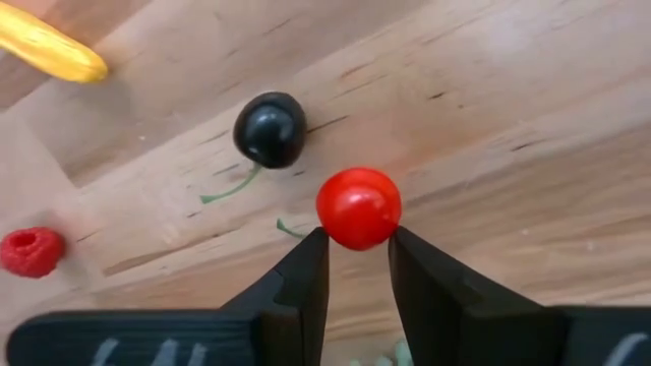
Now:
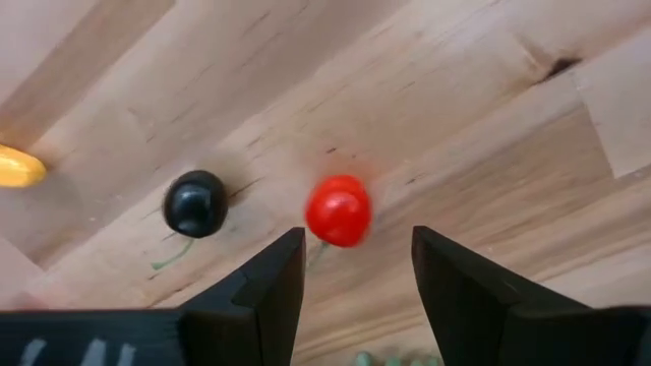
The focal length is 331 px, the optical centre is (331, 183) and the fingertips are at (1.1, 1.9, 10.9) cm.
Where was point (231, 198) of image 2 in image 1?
[308, 134]
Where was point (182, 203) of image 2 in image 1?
[260, 124]
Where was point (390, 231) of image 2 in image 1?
[481, 202]
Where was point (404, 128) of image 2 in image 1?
[530, 81]
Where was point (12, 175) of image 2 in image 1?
[73, 67]
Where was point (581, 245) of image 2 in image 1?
out of view
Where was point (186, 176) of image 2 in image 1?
[267, 97]
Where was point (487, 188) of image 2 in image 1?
[612, 169]
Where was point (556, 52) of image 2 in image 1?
out of view
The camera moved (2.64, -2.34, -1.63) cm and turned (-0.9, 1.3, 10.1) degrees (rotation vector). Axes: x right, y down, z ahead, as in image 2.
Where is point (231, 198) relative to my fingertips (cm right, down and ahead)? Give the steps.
In image 1: (308, 134)
Lens distortion: small
Corrected for the turn = (308, 134) rotated by (0.9, -1.3, -10.1) degrees = (292, 134)
Disparity in y = 134 - 198 = -64 px
Pixels from centre = 134 - 183 = -49 px
Depth = (focal length * move down - pixels from centre * move ahead) / disparity = (331 * (-2.34) - (-49) * (-1.63)) / (-64) = (-774.54 - 79.87) / (-64) = -854.41 / (-64) = 13.4 cm
Right of the camera = (x - centre x) * depth / focal length = (231 - 331) * 13.4 / 331 = -4.0 cm
Down from the camera = (y - centre y) * depth / focal length = (198 - 183) * 13.4 / 331 = 0.6 cm
From the fingertips = (right, down, depth) - fingertips = (-4.0, 0.6, 13.4) - (1.1, 1.9, 10.9) = (-5.1, -1.3, 2.5) cm
Between the fingers? no
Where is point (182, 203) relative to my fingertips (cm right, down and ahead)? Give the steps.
In image 1: (260, 124)
Lens distortion: small
Corrected for the turn = (260, 124) rotated by (0.9, -1.3, -10.1) degrees = (242, 132)
Disparity in y = 132 - 203 = -71 px
Pixels from centre = 132 - 183 = -51 px
Depth = (focal length * move down - pixels from centre * move ahead) / disparity = (331 * (-2.34) - (-51) * (-1.63)) / (-71) = (-774.54 - 83.13) / (-71) = -857.67 / (-71) = 12.1 cm
Right of the camera = (x - centre x) * depth / focal length = (182 - 331) * 12.1 / 331 = -5.4 cm
Down from the camera = (y - centre y) * depth / focal length = (203 - 183) * 12.1 / 331 = 0.7 cm
From the fingertips = (right, down, depth) - fingertips = (-5.4, 0.7, 12.1) - (1.1, 1.9, 10.9) = (-6.5, -1.2, 1.2) cm
Between the fingers? no
